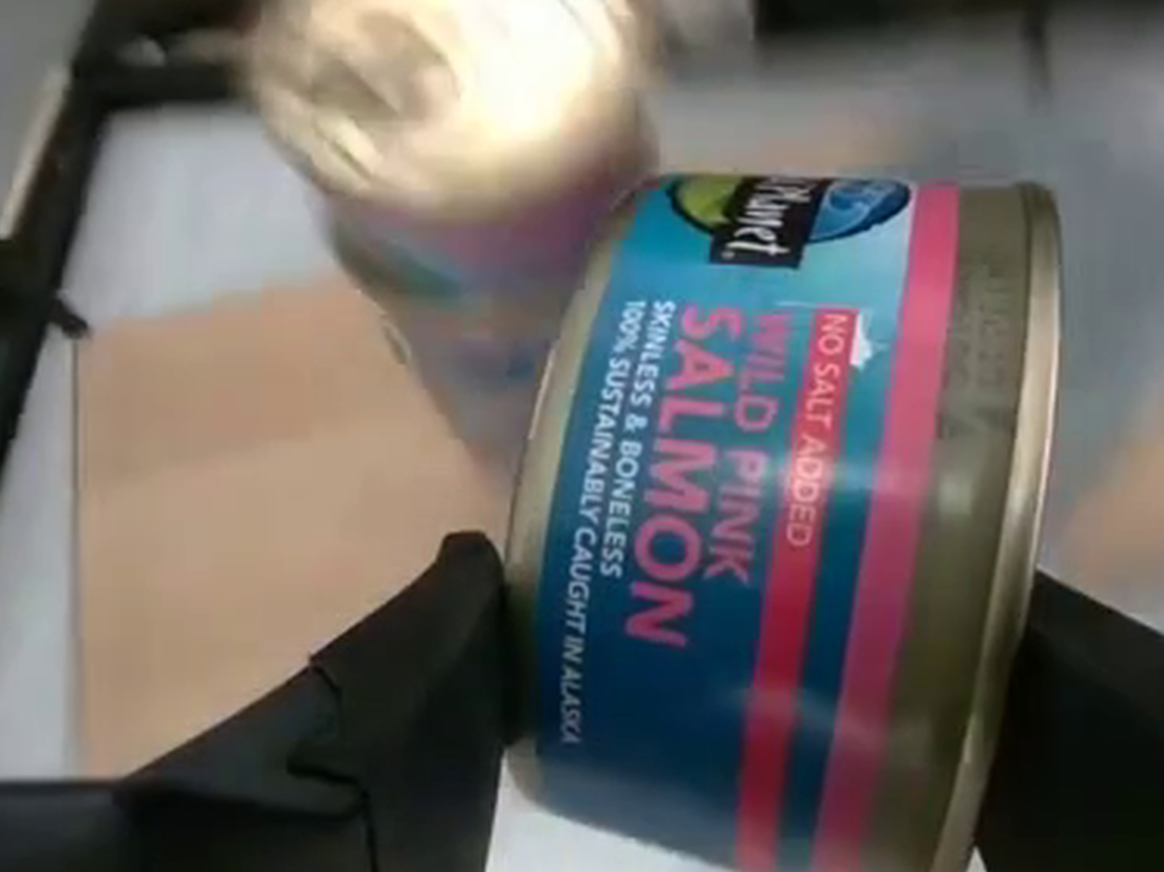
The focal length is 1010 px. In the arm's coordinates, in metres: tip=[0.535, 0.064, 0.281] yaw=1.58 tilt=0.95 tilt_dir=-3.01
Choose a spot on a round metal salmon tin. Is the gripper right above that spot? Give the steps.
Round metal salmon tin: at (773, 540)
Where the gripper would land: (712, 587)
Error right in the picture ≈ 0.007 m
Error up in the picture ≈ -0.008 m, ignoring height (the point only appears above the landing spot because of the viewpoint)
Picture right, in the arm's axes = (cos(yaw), sin(yaw)) = (cos(1.58), sin(1.58)) = (-0.009, 1.000)
Picture up, in the arm's axes = (-sin(yaw), cos(yaw)) = (-1.000, -0.009)
Move = error right × picture right + error up × picture up = 0.007 × (-0.009, 1.000) + (-0.008) × (-1.000, -0.009) = (0.008, 0.007) m
New position = tip + move = (0.535, 0.064) + (0.008, 0.007) = (0.543, 0.071) m
Distance to move = √(0.008² + 0.007²) = 0.011 m
Lined up (within 0.02 m)? 0.011 < 0.02, so yes
